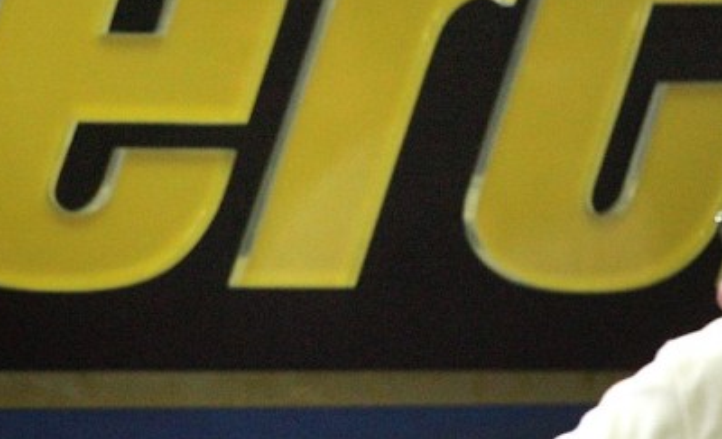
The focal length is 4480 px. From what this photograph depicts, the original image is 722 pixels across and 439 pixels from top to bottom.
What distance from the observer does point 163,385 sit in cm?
1006

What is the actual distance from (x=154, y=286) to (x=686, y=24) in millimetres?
1427

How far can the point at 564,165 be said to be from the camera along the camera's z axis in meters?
10.4

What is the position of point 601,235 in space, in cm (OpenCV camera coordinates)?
(57, 4, 1054)

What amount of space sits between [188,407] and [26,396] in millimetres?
397

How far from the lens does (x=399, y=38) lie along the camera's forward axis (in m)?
10.1

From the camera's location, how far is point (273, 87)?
33.0ft

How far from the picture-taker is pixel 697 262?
34.8 feet

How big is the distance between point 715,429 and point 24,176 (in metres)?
6.12

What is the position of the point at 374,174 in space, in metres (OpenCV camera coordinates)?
(0.03, -0.10, 10.16)

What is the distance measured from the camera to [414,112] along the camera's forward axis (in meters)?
10.2

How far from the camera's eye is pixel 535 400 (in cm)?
1055

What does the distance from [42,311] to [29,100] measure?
18.5 inches

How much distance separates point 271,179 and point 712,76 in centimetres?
112

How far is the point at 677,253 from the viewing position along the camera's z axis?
10596mm

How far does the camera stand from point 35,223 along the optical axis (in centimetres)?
987

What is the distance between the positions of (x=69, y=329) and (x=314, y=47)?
0.84 meters

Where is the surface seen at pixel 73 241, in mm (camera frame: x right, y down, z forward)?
(-639, 48, 9930)
